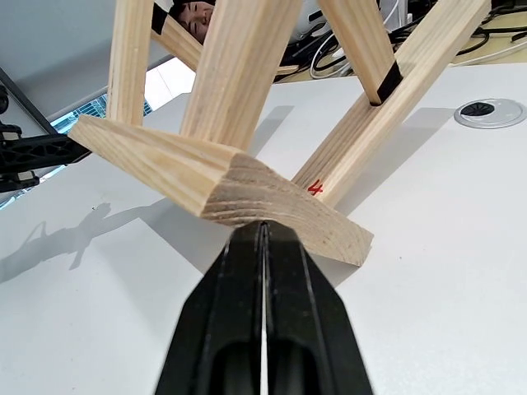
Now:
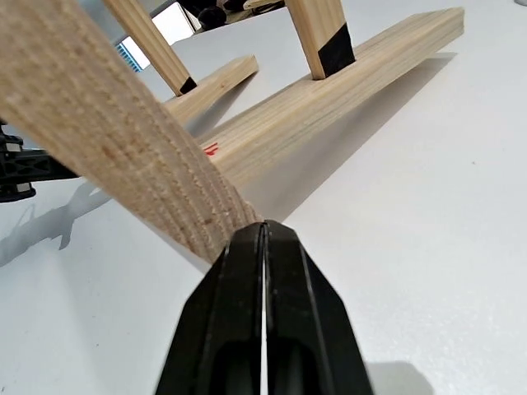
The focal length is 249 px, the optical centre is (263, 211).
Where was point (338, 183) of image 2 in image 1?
hidden
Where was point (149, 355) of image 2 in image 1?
out of view
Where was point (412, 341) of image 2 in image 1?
out of view
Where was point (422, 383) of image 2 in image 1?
out of view
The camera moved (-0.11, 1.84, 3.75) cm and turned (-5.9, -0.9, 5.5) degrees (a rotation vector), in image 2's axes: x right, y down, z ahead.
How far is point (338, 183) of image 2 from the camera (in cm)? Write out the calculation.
Match in image 1: hidden, so can't triangulate
Depth by eye ≈ 16.1 cm
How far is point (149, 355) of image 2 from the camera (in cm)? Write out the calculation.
Match in image 1: out of view, so can't triangulate
Depth by eye ≈ 14.4 cm
